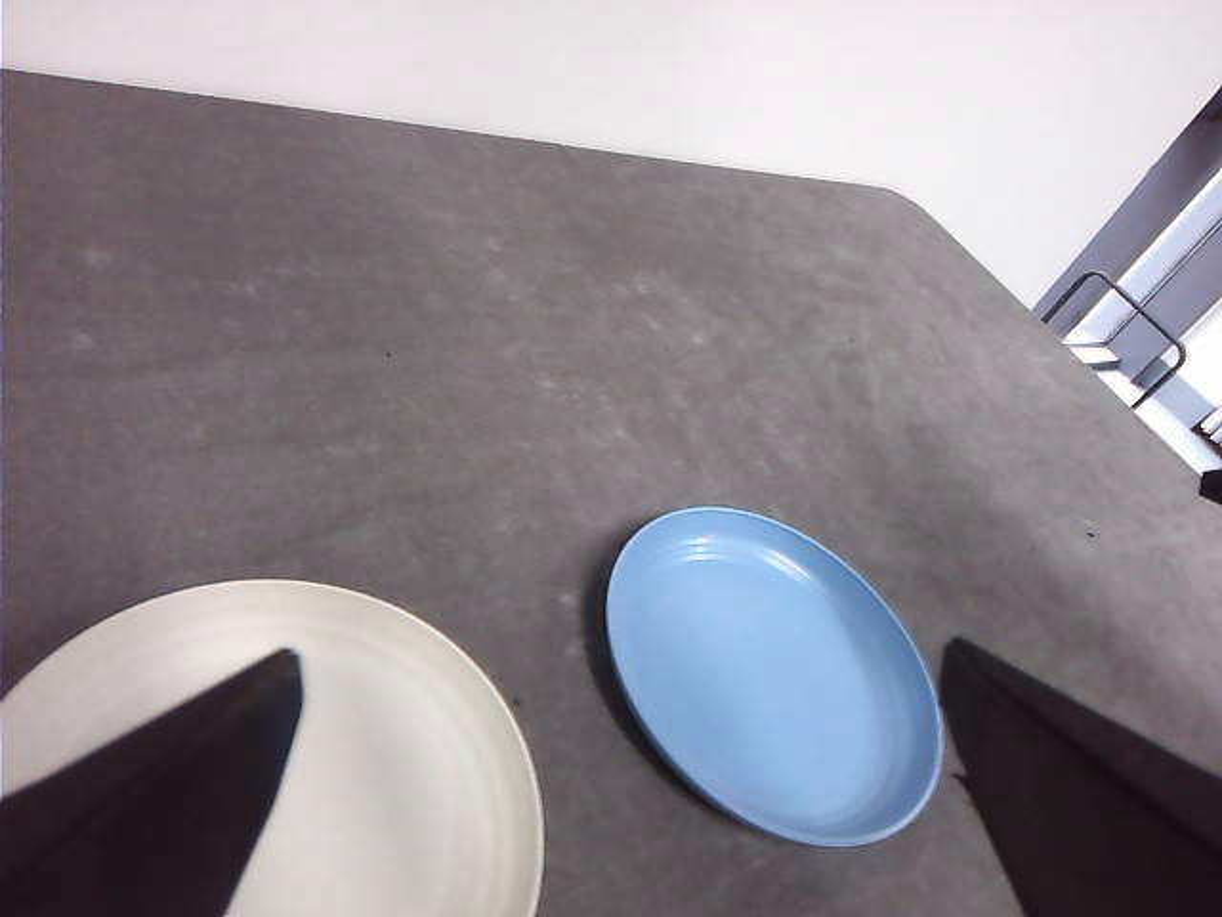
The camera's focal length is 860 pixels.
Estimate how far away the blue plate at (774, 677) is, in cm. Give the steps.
Actual size ≈ 19.6 cm
Opposite edges: (633, 537), (912, 816)
Size in the image = √((912 - 633)² + (816 - 537)²) = 395 px
Depth = focal length × actual size / size in the image = 860 × 19.6 / 395 = 42.7 cm
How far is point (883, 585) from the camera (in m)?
0.58
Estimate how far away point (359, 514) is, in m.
0.45
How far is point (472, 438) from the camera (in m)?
0.52
